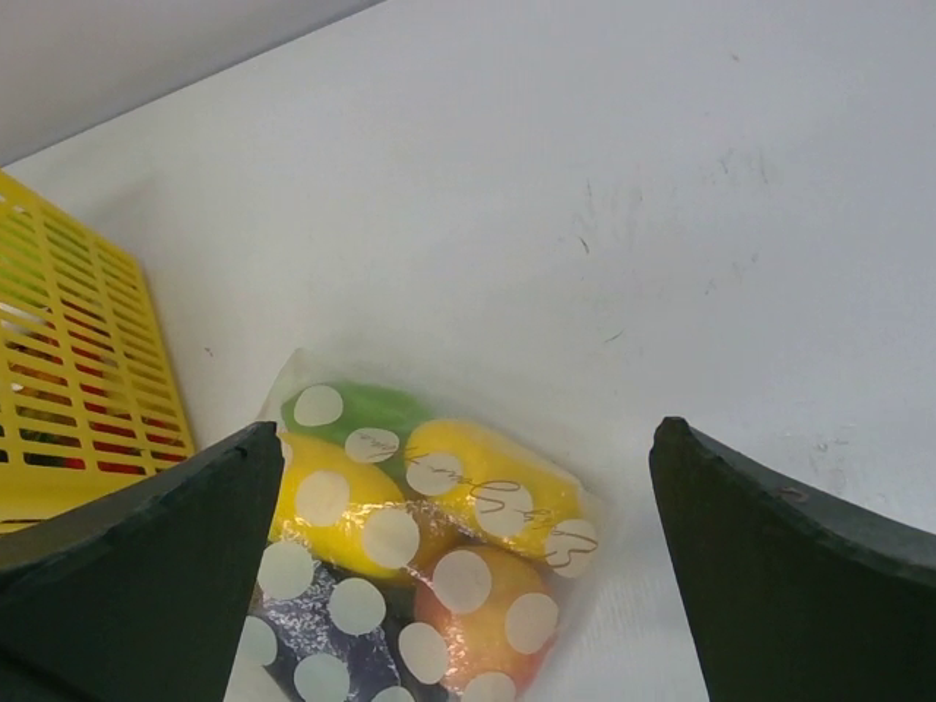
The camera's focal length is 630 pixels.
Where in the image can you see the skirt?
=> No skirt visible
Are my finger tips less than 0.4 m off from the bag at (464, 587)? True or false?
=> True
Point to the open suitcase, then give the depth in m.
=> Open suitcase not visible
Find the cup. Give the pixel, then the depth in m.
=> Can't see any cup
